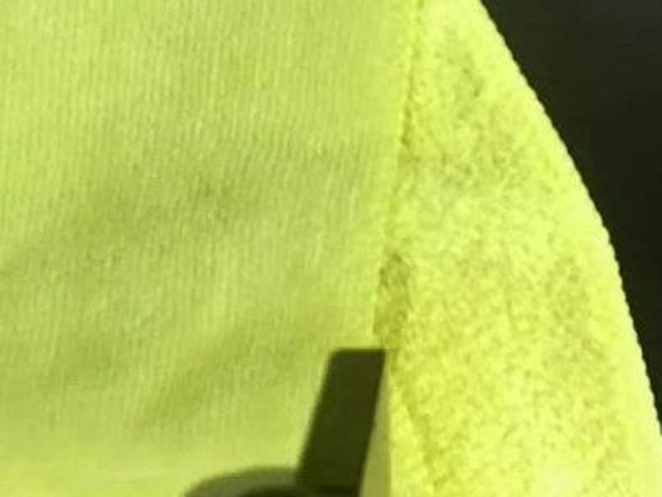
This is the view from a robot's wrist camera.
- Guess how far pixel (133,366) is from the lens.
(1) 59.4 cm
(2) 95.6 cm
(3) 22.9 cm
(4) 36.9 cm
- 3
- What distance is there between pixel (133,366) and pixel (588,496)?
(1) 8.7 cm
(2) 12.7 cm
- 1
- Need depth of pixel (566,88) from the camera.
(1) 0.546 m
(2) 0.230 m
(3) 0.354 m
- 2
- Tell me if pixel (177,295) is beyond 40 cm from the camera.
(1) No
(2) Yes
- 1
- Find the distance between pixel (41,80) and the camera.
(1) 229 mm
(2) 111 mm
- 1
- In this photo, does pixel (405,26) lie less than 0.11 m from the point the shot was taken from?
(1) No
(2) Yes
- 1
